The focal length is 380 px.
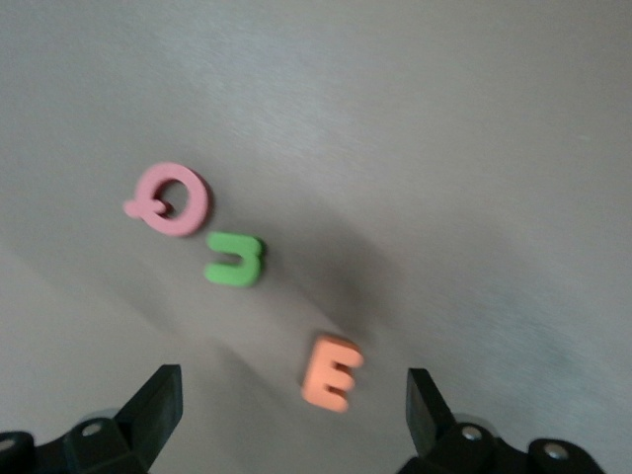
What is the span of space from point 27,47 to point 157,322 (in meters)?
0.142

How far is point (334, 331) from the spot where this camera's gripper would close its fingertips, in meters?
0.032

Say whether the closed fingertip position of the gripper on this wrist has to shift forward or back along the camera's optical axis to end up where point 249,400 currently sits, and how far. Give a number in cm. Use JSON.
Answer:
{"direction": "forward", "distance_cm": 2.6}

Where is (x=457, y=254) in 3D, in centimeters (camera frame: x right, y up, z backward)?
(6.3, -0.6, -17.4)

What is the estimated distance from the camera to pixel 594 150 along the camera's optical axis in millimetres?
165

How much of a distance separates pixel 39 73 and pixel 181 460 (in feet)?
0.665

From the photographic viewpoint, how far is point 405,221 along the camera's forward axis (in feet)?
0.570

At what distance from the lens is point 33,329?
0.637 ft

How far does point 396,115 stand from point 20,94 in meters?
0.177

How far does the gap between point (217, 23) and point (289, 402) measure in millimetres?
181

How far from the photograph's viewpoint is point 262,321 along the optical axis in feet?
0.606

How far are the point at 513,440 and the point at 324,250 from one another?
130mm

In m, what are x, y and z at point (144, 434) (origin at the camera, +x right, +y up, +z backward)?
(-0.055, -0.061, -0.119)

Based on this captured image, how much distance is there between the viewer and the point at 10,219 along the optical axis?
18.8 cm

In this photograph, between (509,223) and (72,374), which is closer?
(509,223)

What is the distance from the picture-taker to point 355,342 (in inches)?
7.18

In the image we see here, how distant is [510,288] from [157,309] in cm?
16.8

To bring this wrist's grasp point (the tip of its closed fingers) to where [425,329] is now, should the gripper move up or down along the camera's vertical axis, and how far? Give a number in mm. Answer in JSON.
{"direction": "up", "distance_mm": 21}

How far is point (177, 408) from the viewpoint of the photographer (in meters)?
0.147

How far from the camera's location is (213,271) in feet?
0.575

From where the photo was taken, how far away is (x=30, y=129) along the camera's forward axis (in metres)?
0.182

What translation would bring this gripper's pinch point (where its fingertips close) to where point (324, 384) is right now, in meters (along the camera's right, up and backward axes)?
(0.013, -0.005, -0.014)

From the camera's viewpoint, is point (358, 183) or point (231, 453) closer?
point (358, 183)

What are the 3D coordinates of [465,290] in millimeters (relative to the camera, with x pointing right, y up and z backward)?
(67, -23, -176)
